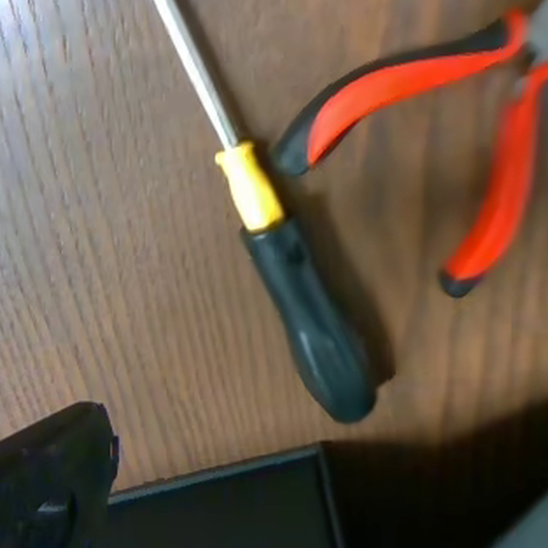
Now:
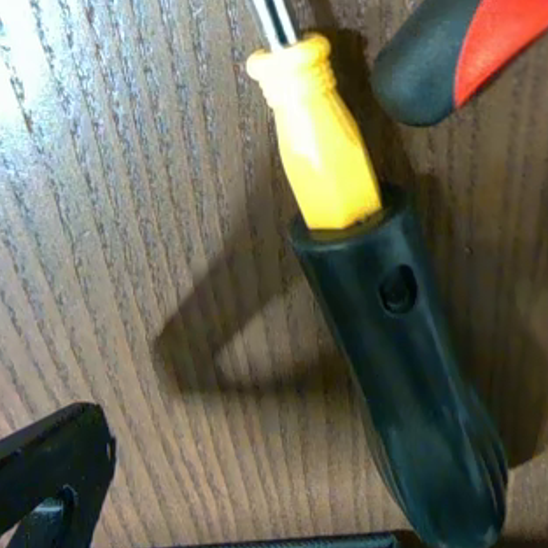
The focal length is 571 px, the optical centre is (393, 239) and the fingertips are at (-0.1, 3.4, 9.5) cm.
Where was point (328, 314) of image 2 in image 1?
[259, 274]
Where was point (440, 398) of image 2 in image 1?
[325, 316]
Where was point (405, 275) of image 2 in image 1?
[298, 248]
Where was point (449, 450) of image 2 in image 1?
[331, 342]
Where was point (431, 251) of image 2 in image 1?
[313, 244]
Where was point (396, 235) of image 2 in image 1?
[291, 228]
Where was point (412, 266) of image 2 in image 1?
[301, 244]
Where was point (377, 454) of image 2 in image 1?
[297, 362]
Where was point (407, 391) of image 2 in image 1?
[304, 311]
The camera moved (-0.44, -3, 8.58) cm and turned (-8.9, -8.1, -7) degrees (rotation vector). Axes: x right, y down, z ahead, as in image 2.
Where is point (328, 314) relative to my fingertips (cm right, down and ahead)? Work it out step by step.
In image 1: (259, 274)
Lens distortion: small
Without the rotation = (259, 274) rotated by (8.9, 8.1, 7) degrees = (344, 174)
Shift in y = 174 − 314 = -140 px
Pixels from centre = 174 − 239 = -65 px
Depth = (focal length × move down − pixels from centre × move ahead) ÷ shift = (571 × (-3) − (-65) × 8.58) ÷ (-140) = (-1713 − (-557.7)) ÷ (-140) = -1155.3 ÷ (-140) = 8.3 cm
Right of the camera = (x − centre x) × depth ÷ focal length = (328 − 393) × 8.3 ÷ 571 = -0.9 cm
Down from the camera = (y − centre y) × depth ÷ focal length = (314 − 239) × 8.3 ÷ 571 = 1.1 cm
Offset = (right, down, depth) − fingertips = (-0.9, 1.1, 8.3) − (-0.1, 3.4, 9.5) = (-0.8, -2.3, -1.2) cm
Between the fingers? no
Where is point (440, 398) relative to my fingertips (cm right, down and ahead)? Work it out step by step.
In image 1: (325, 316)
Lens distortion: small
Without the rotation = (325, 316) rotated by (8.9, 8.1, 7) degrees = (403, 223)
Shift in y = 223 − 398 = -175 px
Pixels from centre = 223 − 239 = -16 px
Depth = (focal length × move down − pixels from centre × move ahead) ÷ shift = (571 × (-3) − (-16) × 8.58) ÷ (-175) = (-1713 − (-137.28)) ÷ (-175) = -1575.72 ÷ (-175) = 9.0 cm
Right of the camera = (x − centre x) × depth ÷ focal length = (440 − 393) × 9.0 ÷ 571 = 0.7 cm
Down from the camera = (y − centre y) × depth ÷ focal length = (398 − 239) × 9.0 ÷ 571 = 2.5 cm
Offset = (right, down, depth) − fingertips = (0.7, 2.5, 9.0) − (-0.1, 3.4, 9.5) = (0.8, -0.9, -0.5) cm
Between the fingers? maybe
